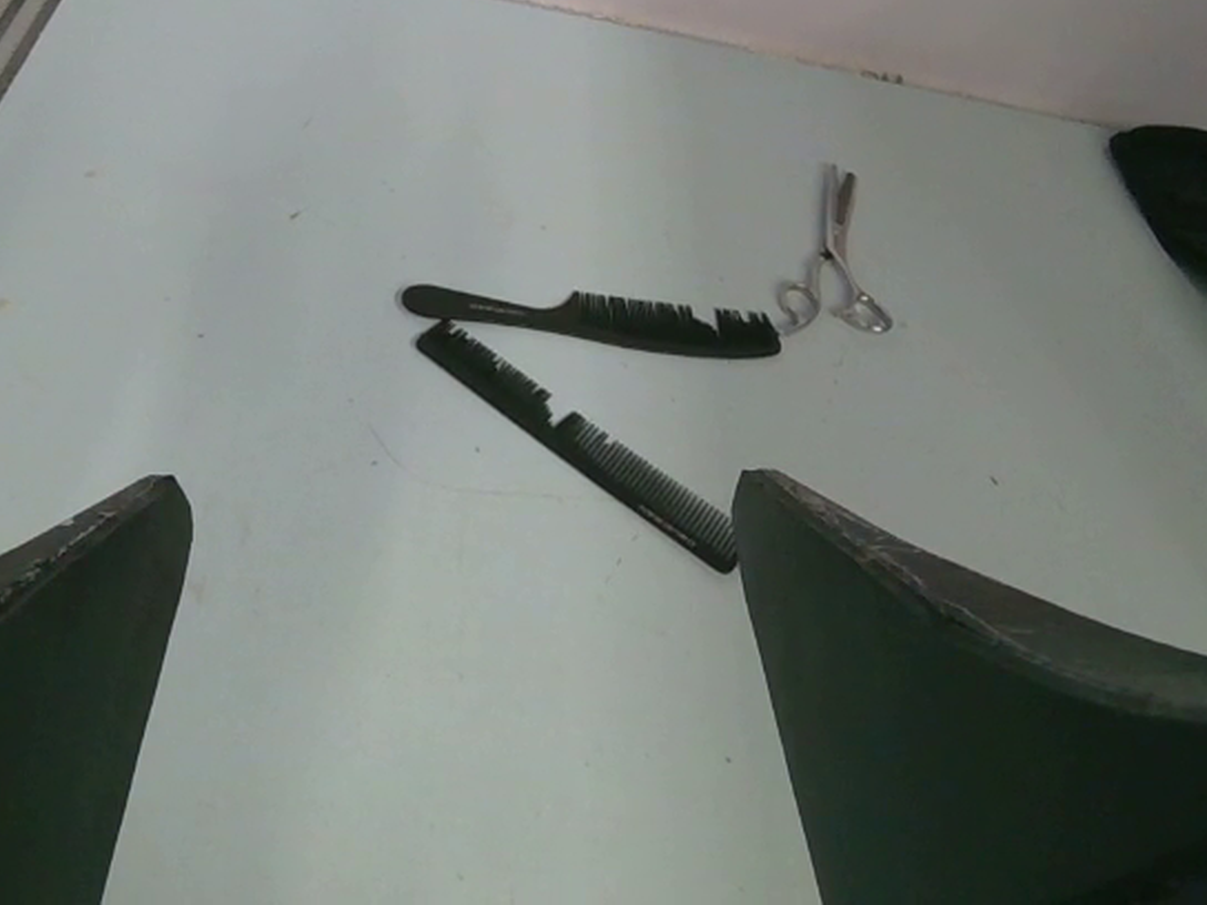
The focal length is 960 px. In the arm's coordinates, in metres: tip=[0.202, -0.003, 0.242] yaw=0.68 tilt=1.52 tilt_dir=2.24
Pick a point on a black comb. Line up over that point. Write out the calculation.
Black comb: pixel (629, 322)
Going straight down, the gripper lands at: (355, 832)
Error right in the picture: about 0.128 m
Error up in the picture: about 0.255 m
Picture right, in the arm's axes = (cos(yaw), sin(yaw)) = (cos(0.68), sin(0.68)) = (0.778, 0.629)
Picture up, in the arm's axes = (-sin(yaw), cos(yaw)) = (-0.629, 0.778)
Move = error right * picture right + error up * picture up = 0.128 * (0.778, 0.629) + 0.255 * (-0.629, 0.778) = (-0.061, 0.279) m
New position = tip + move = (0.202, -0.003) + (-0.061, 0.279) = (0.141, 0.276) m
Distance to move = sqrt((-0.061)^2 + 0.279^2) = 0.286 m
Lined up to begin with (within 0.02 m)? 0.286 >= 0.02, so no
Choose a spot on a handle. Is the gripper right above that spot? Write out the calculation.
Handle: pixel (438, 304)
Going straight down, the gripper lands at: (355, 832)
Error right in the picture: about 0.025 m
Error up in the picture: about 0.251 m
Picture right, in the arm's axes = (cos(yaw), sin(yaw)) = (cos(0.68), sin(0.68)) = (0.778, 0.629)
Picture up, in the arm's axes = (-sin(yaw), cos(yaw)) = (-0.629, 0.778)
Move = error right * picture right + error up * picture up = 0.025 * (0.778, 0.629) + 0.251 * (-0.629, 0.778) = (-0.138, 0.211) m
New position = tip + move = (0.202, -0.003) + (-0.138, 0.211) = (0.064, 0.208) m
Distance to move = sqrt((-0.138)^2 + 0.211^2) = 0.252 m
Lined up (within 0.02 m)? 0.252 >= 0.02, so no
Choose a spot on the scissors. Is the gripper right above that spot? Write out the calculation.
Scissors: pixel (797, 296)
Going straight down, the gripper lands at: (355, 832)
Error right in the picture: about 0.233 m
Error up in the picture: about 0.291 m
Picture right, in the arm's axes = (cos(yaw), sin(yaw)) = (cos(0.68), sin(0.68)) = (0.778, 0.629)
Picture up, in the arm's axes = (-sin(yaw), cos(yaw)) = (-0.629, 0.778)
Move = error right * picture right + error up * picture up = 0.233 * (0.778, 0.629) + 0.291 * (-0.629, 0.778) = (-0.002, 0.373) m
New position = tip + move = (0.202, -0.003) + (-0.002, 0.373) = (0.200, 0.370) m
Distance to move = sqrt((-0.002)^2 + 0.373^2) = 0.373 m
Lined up (within 0.02 m)? 0.373 >= 0.02, so no
